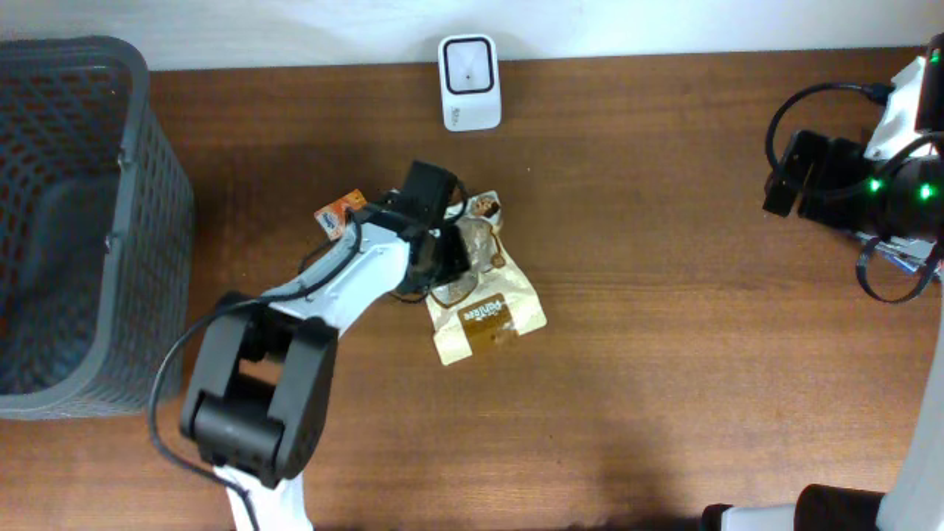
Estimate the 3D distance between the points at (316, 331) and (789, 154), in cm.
39.1
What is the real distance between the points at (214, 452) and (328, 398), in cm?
9.2
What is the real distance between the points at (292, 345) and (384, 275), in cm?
15.9
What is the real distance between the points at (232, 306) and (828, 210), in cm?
45.5
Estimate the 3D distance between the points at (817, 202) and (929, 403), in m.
0.17
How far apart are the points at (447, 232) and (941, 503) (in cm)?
58.8
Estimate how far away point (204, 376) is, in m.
0.49
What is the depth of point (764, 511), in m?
0.61
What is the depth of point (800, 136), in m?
0.53
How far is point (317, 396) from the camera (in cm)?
49.8
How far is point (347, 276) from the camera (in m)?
0.57
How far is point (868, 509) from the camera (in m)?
0.45
